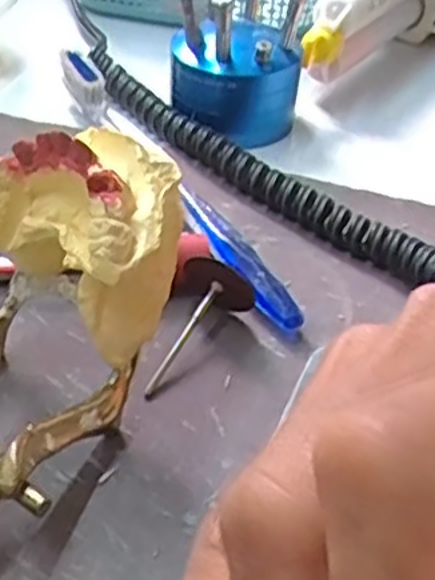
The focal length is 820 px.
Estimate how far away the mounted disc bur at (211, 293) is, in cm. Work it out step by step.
Edge pixels: (143, 395), (254, 297)
True size ≈ 4.6 cm
Apparent size = √((254 − 143)² + (395 − 297)²) = 148 px
Depth = focal length × true size / apparent size = 820 × 4.6 / 148 = 25.5 cm
